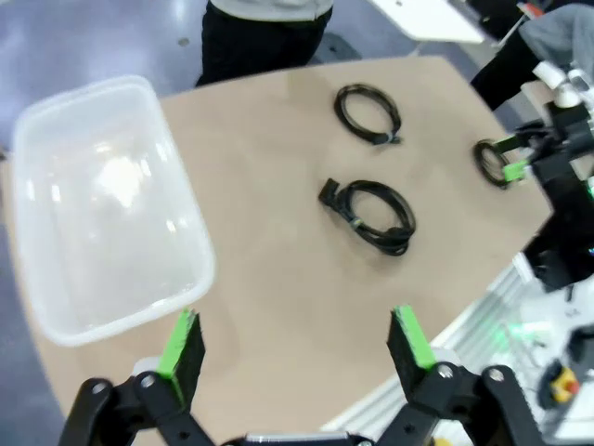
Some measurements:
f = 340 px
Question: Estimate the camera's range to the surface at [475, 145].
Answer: Roughly 74.3cm.

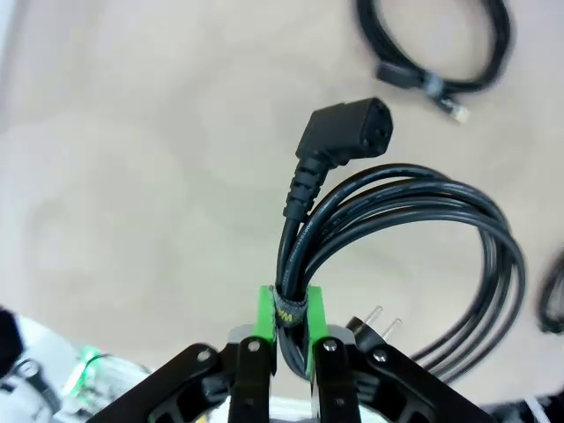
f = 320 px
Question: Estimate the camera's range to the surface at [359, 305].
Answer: Roughly 30.5cm.

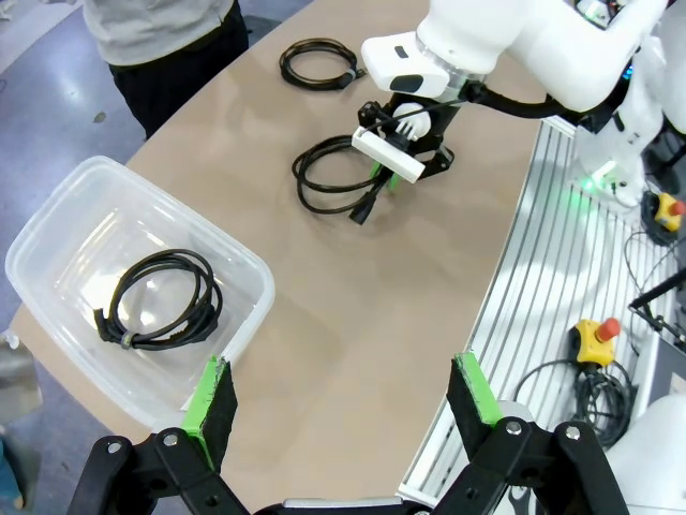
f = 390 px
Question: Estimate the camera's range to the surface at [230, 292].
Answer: Roughly 49.2cm.

